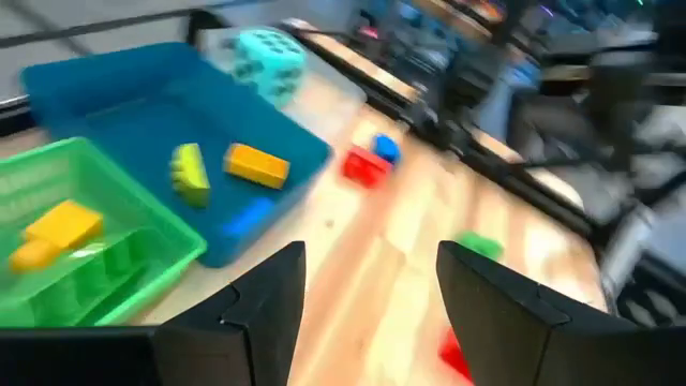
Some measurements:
Considering the yellow brick at (59, 229) and the orange brick at (255, 164), which is farther from the gripper's fingertip position?
=> the orange brick
In this image, would the yellow brick at (59, 229) be right or left of the yellow-green?
=> left
If the gripper moves 14 cm straight forward, do its fingertips overshoot the position level with the yellow-green? Answer yes or no.
=> no
